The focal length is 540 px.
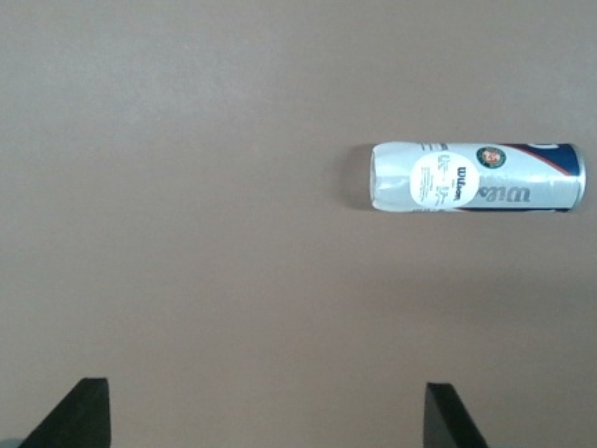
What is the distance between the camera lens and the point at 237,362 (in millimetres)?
661

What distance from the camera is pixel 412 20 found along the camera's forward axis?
0.59m

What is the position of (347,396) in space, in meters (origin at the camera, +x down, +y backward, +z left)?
(0.211, -0.662, -0.060)

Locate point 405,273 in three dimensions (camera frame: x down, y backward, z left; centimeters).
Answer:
(5.8, -63.4, -12.7)

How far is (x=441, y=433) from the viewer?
13.5 cm

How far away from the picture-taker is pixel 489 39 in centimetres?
58.8

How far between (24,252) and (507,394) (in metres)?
0.61

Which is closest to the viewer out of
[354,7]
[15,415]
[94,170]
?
[354,7]

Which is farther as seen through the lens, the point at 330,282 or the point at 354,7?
the point at 330,282

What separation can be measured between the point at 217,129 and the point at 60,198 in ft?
0.68

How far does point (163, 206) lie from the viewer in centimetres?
63.4

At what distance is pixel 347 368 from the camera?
25.82 inches

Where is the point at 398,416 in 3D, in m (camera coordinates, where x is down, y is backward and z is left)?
(0.237, -0.663, -0.124)

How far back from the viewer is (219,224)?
634 mm

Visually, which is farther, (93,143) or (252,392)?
(252,392)

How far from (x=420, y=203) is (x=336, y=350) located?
215 mm

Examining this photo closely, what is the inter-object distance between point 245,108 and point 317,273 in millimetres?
209

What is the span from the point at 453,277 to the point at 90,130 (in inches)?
18.11

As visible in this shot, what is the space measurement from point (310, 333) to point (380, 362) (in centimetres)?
9.3

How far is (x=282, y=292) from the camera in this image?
644 mm

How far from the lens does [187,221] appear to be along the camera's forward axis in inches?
25.02

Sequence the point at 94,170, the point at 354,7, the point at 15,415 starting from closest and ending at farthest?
1. the point at 354,7
2. the point at 94,170
3. the point at 15,415
